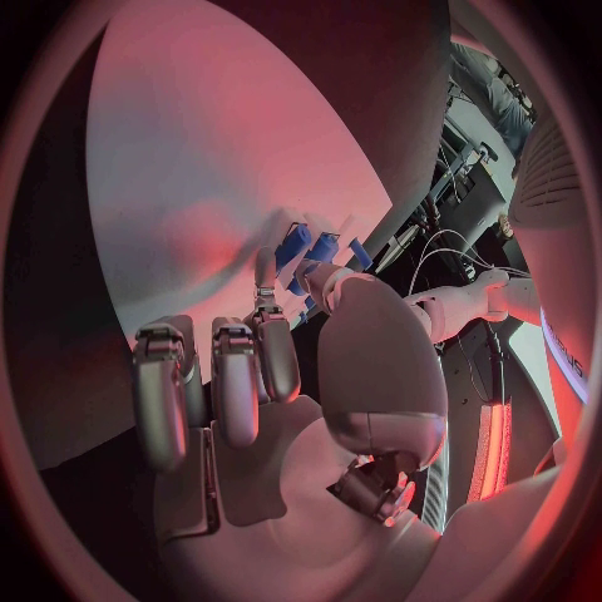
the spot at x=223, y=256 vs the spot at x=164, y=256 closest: the spot at x=164, y=256
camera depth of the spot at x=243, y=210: 93 millimeters
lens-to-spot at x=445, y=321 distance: 311 millimeters
